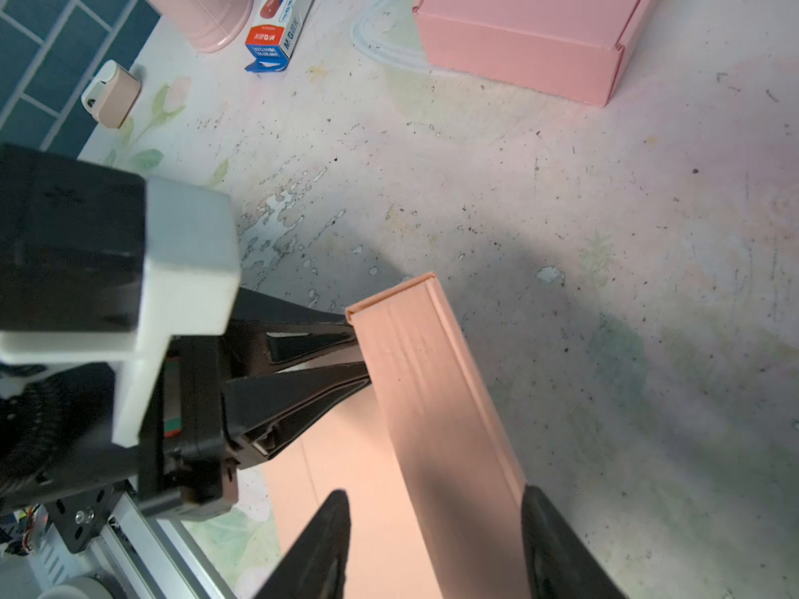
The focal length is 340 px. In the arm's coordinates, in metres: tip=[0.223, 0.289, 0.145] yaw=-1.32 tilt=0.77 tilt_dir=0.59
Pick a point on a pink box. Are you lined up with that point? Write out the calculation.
Pink box: at (557, 46)
Spot straight below the gripper: (447, 488)
Offset right in the image ≈ 0.060 m
Offset up in the image ≈ 0.232 m
Image right, in the arm's axes = (cos(yaw), sin(yaw)) = (cos(-1.32), sin(-1.32)) = (0.248, -0.969)
Image up, in the arm's axes = (-sin(yaw), cos(yaw)) = (0.969, 0.248)
Move = offset right × image right + offset up × image up = 0.060 × (0.248, -0.969) + 0.232 × (0.969, 0.248) = (0.240, -0.001) m
Goal = tip + move = (0.223, 0.289) + (0.240, -0.001) = (0.463, 0.288) m
Distance to move = √(0.240² + (-0.001)²) = 0.240 m
Lined up (within 0.02 m)? 0.240 ≥ 0.02, so no
